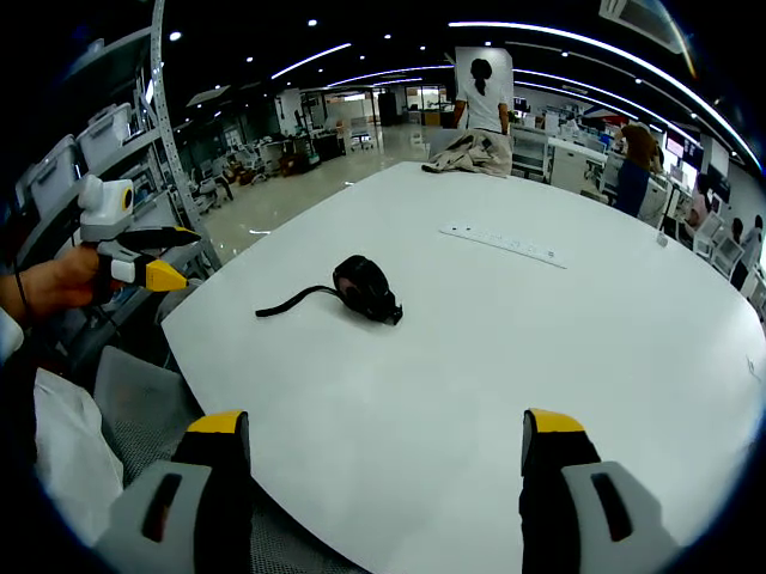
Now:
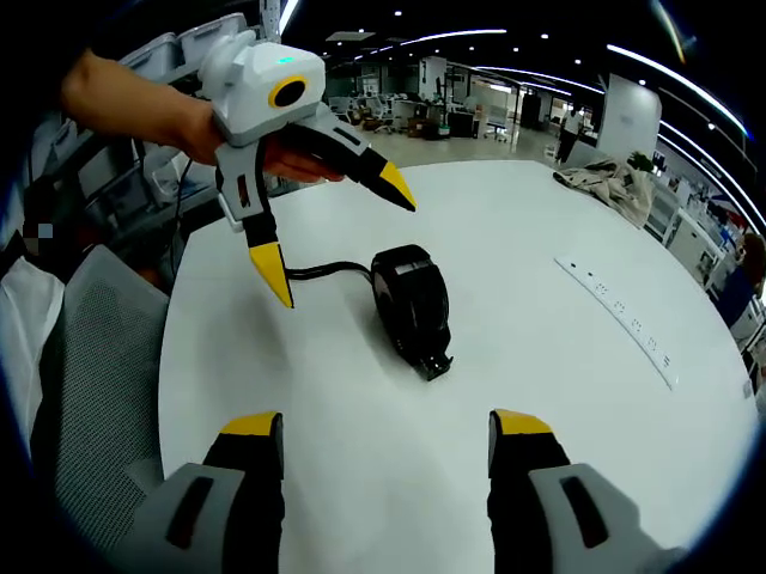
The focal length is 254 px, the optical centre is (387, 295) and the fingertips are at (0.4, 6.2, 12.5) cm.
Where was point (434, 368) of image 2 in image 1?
[394, 315]
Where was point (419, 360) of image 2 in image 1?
[385, 316]
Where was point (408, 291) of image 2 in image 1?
[363, 278]
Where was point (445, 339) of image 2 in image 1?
[392, 297]
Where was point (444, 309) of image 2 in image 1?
[384, 280]
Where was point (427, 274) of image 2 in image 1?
[369, 266]
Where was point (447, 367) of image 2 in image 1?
[401, 312]
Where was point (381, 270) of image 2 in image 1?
[342, 275]
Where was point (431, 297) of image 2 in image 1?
[376, 276]
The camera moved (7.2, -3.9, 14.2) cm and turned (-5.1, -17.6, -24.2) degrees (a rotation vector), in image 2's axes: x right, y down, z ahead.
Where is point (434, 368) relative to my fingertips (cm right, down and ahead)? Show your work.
Match in image 1: (394, 315)
Lens distortion: small
Without the rotation = (394, 315) rotated by (5.1, 17.6, 24.2) degrees = (468, 311)
Disparity in y = 311 − 368 = -57 px
Pixels from centre = 311 − 295 = 16 px
Depth = (focal length × move down − pixels from centre × move ahead) ÷ disparity = (254 × (-3.9) − 16 × 14.2) ÷ (-57) = (-990.6 − 227.2) ÷ (-57) = -1217.8 ÷ (-57) = 21.4 cm
Right of the camera ≈ 4.1 cm
Down from the camera ≈ 6.4 cm
Offset = (right, down, depth) − fingertips = (4.1, 6.4, 21.4) − (0.4, 6.2, 12.5) = (3.7, 0.2, 8.9) cm
Would the fingertips close on that exact spot? no
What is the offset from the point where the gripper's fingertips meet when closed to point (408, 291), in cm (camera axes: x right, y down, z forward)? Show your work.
Match in image 1: (363, 278)
Lens distortion: small
Without the rotation = (363, 278) rotated by (5.1, 17.6, 24.2) degrees = (454, 263)
Disparity in x = 454 − 408 = 46 px
Pixels from centre = 454 − 387 = 67 px
Depth = (focal length × move right − pixels from centre × move ahead) ÷ disparity = (254 × 7.2 − 67 × 14.2) ÷ 46 = (1828.8 − 951.4) ÷ 46 = 877.4 ÷ 46 = 19.1 cm
Right of the camera = (x − centre x) × depth ÷ focal length = (408 − 387) × 19.1 ÷ 254 = 1.6 cm
Down from the camera = (y − centre y) × depth ÷ focal length = (291 − 295) × 19.1 ÷ 254 = -0.3 cm
Offset = (right, down, depth) − fingertips = (1.6, -0.3, 19.1) − (0.4, 6.2, 12.5) = (1.2, -6.5, 6.6) cm
Would the fingertips close on that exact spot? no
